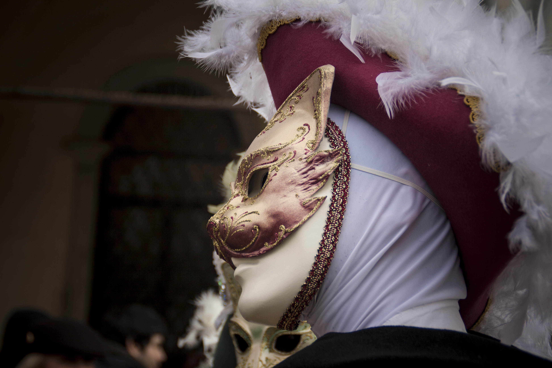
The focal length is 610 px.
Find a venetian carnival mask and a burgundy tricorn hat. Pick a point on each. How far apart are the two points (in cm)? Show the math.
Venetian carnival mask: at (286, 206), depth ≈ 65.3 cm
Burgundy tricorn hat: at (417, 139), depth ≈ 63.9 cm
Offset in the image plane ≈ 15.3 cm
Depth offset = 65.3 - 63.9 = 1.4 cm
Straight-line distance = sqrt(offset in the image plane^2 + depth offset^2) = sqrt(15.3^2 + 1.4^2) = 15.4 cm
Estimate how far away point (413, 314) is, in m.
0.640
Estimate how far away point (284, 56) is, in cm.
73.0
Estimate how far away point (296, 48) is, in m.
0.715
